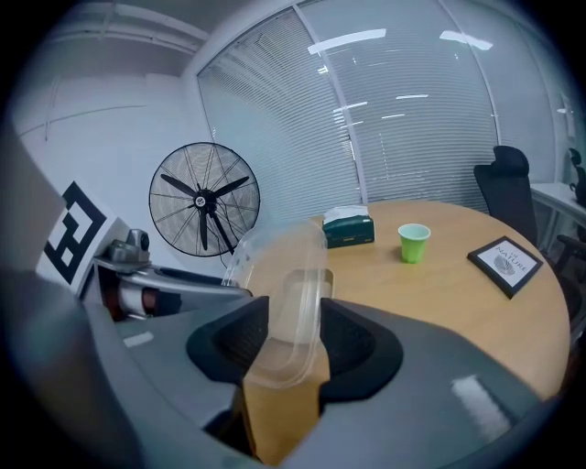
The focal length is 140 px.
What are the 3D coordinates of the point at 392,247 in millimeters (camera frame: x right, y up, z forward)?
(275, -44, 342)

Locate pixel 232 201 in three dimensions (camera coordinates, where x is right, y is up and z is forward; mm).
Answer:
(-442, 220, 916)

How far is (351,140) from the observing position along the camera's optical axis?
0.698 metres

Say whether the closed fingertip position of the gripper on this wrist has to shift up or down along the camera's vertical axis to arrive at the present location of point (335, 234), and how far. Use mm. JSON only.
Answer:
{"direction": "up", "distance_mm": 47}

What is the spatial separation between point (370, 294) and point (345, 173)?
30.00 inches

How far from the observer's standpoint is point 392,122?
0.562 m

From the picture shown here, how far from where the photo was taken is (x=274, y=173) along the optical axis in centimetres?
96.8

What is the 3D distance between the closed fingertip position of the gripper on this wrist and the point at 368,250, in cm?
34.4

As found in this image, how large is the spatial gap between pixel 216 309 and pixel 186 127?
1.558 m

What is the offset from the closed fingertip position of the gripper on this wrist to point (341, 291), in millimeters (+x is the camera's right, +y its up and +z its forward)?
(107, -75, 169)

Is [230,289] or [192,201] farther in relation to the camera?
[192,201]

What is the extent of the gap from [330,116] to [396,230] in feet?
2.446

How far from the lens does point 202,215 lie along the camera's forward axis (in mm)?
805

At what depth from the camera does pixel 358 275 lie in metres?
0.301

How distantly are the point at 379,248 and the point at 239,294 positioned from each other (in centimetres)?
38.6

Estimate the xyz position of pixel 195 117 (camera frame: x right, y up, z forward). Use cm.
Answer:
(-90.1, 104.1, 87.5)

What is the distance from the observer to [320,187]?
2.938 ft

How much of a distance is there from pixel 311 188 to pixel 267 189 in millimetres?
353

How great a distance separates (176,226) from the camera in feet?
2.468

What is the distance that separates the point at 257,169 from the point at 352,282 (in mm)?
1019

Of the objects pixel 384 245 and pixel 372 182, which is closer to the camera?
pixel 384 245

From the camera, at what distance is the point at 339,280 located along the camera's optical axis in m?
0.306

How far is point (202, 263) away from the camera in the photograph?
43.65 inches

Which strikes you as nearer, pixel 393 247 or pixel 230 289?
pixel 230 289

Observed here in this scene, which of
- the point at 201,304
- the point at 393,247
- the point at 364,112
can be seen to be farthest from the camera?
the point at 364,112

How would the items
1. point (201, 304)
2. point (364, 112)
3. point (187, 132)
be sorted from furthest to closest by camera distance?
point (187, 132)
point (364, 112)
point (201, 304)

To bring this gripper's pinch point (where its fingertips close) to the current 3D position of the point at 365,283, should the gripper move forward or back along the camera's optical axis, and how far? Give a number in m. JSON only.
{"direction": "forward", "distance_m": 0.166}
